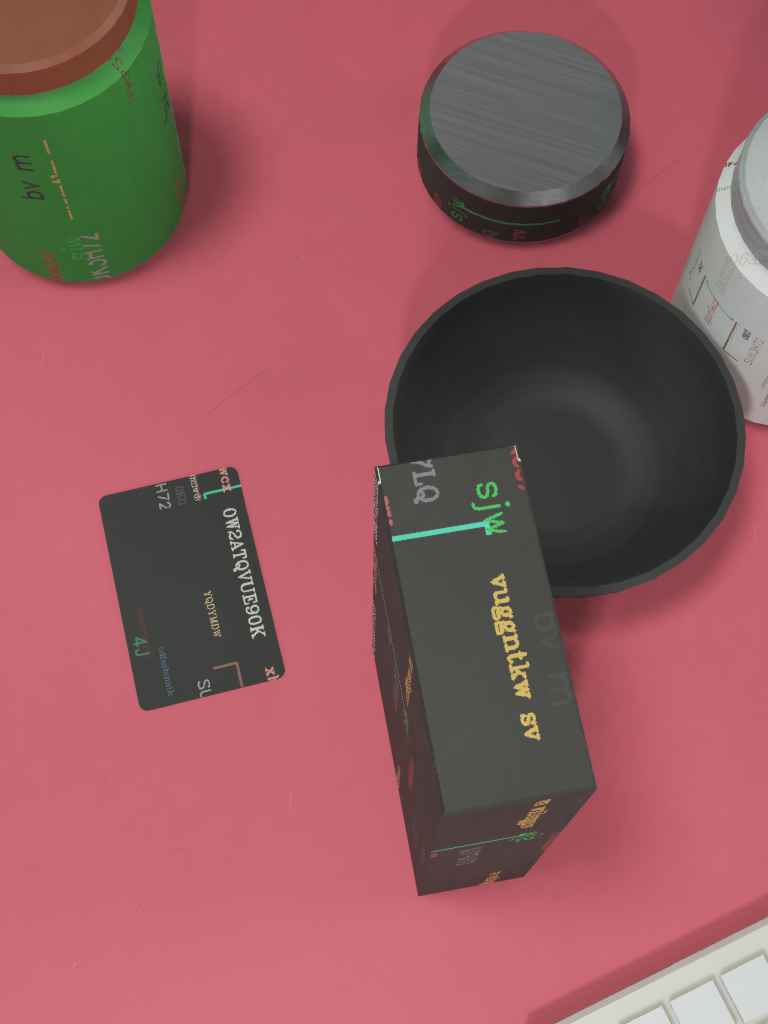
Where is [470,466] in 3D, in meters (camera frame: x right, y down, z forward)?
(0.022, -0.012, 0.364)

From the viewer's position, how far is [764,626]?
0.526 metres

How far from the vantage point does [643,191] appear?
595 millimetres

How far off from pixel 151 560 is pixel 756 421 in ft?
0.780

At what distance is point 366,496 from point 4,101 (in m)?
0.191

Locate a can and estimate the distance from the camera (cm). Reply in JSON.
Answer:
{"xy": [521, 136], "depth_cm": 56.2}

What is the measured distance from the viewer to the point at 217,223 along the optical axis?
0.587 meters

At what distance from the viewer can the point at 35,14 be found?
0.461m

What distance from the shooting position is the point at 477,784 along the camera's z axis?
0.334m

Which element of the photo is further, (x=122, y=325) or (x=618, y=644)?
(x=122, y=325)

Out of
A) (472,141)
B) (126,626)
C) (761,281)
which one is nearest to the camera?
(761,281)

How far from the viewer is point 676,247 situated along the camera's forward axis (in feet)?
1.920

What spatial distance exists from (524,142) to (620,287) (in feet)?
0.256

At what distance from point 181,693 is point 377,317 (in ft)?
0.559

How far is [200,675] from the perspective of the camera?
0.516 m

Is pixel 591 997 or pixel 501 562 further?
pixel 591 997

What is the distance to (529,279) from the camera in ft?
1.736

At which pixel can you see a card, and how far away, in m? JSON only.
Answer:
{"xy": [190, 589], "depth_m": 0.528}

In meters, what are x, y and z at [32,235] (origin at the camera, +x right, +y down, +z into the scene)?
(-0.134, -0.105, 0.540)
